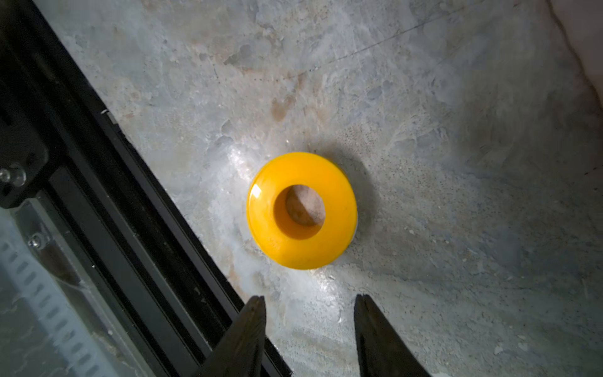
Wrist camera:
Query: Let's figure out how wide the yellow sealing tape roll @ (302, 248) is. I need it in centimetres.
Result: 5.7 centimetres
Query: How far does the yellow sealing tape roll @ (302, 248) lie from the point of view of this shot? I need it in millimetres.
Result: 111 millimetres
